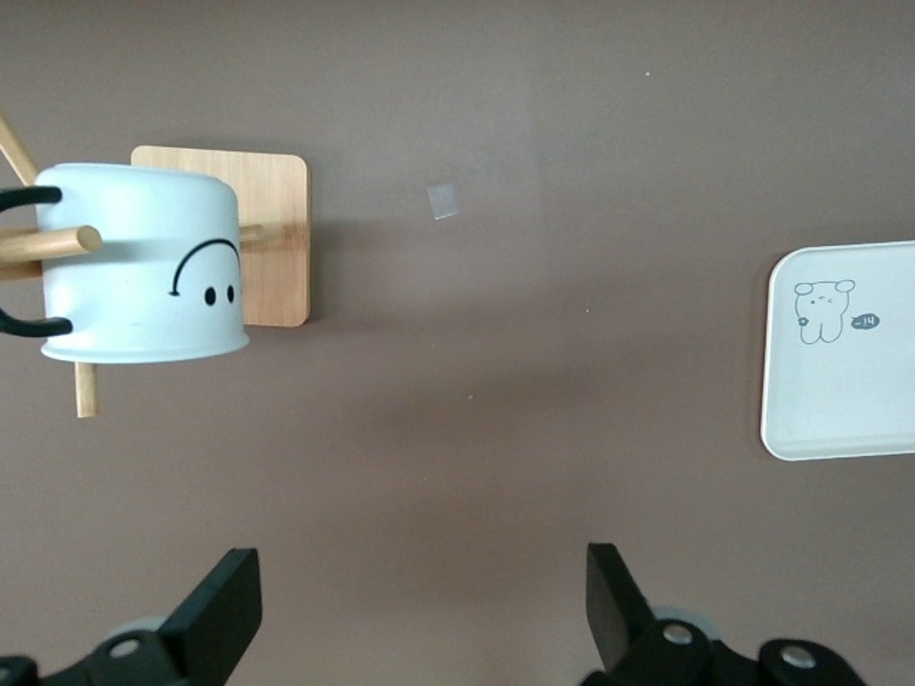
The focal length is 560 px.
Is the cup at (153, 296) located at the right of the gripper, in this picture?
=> No.
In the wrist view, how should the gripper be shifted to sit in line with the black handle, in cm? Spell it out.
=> Sixteen centimetres left, then twelve centimetres up.
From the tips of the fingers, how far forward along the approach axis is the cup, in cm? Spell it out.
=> Eight centimetres.
